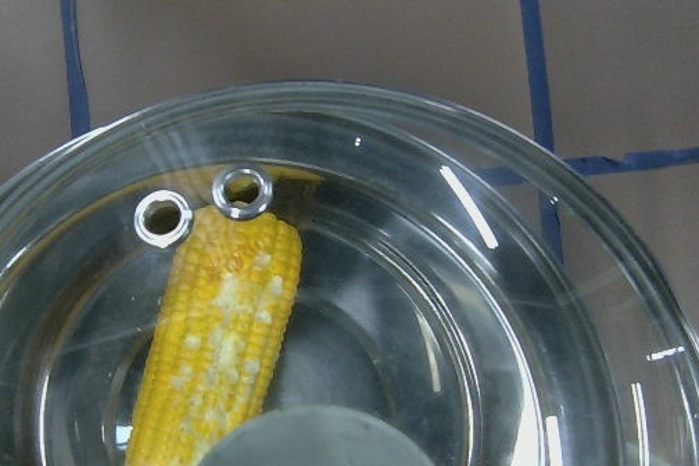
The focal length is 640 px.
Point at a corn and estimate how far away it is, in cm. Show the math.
Position in the image: (212, 354)
Edges: (145, 366), (265, 395)
Apparent span = √((265 - 145)² + (395 - 366)²) = 123 px
Real span ≈ 4.8 cm
Distance from the camera = focal length · real span / apparent span = 640 · 4.8 / 123 = 25.0 cm
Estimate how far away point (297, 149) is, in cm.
20.9
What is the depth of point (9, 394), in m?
0.225
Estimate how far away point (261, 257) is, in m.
0.238
